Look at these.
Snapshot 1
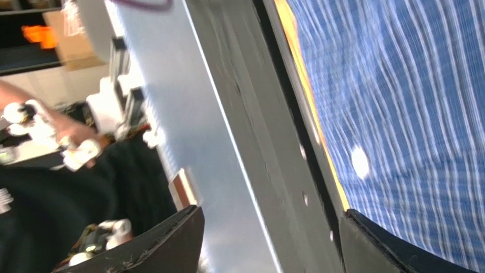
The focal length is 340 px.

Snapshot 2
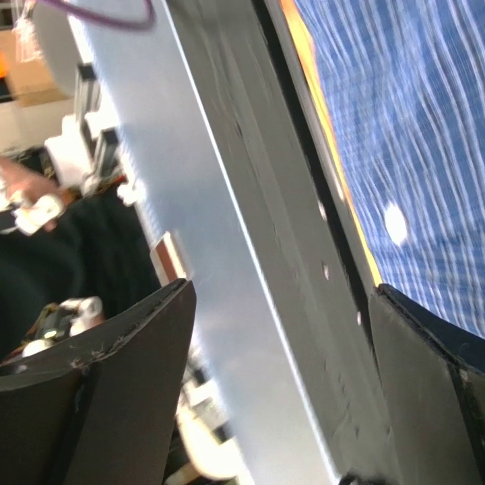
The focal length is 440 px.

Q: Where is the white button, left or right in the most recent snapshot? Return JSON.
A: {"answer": "right"}
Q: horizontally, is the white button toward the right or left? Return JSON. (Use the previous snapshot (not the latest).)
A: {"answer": "right"}
